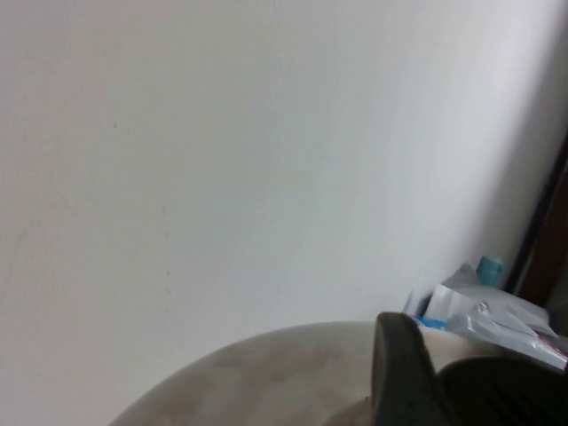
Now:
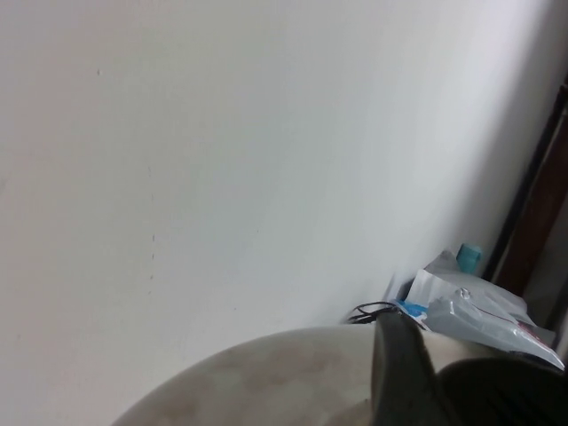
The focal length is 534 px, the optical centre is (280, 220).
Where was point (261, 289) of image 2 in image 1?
[277, 309]
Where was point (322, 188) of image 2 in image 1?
[335, 208]
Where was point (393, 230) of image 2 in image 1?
[409, 246]
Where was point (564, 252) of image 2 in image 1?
out of view
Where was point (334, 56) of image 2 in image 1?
[343, 82]
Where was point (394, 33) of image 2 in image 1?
[403, 56]
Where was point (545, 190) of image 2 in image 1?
[566, 199]
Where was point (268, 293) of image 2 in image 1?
[284, 312]
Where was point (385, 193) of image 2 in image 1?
[400, 210]
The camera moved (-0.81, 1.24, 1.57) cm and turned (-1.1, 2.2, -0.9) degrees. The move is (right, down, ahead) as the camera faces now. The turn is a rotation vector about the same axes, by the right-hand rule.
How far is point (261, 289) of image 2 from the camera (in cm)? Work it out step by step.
In image 1: (277, 309)
Lens distortion: small
Without the rotation = (277, 309) rotated by (1.1, -2.2, 0.9) degrees = (255, 298)
Parallax in y = 298 - 289 = 9 px, too small to triangulate
Depth ≈ 65.8 cm
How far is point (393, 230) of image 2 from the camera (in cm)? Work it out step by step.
In image 1: (409, 246)
Lens distortion: small
Without the rotation = (409, 246) rotated by (1.1, -2.2, 0.9) degrees = (387, 237)
Parallax in y = 237 - 230 = 7 px, too small to triangulate
Depth ≈ 94.8 cm
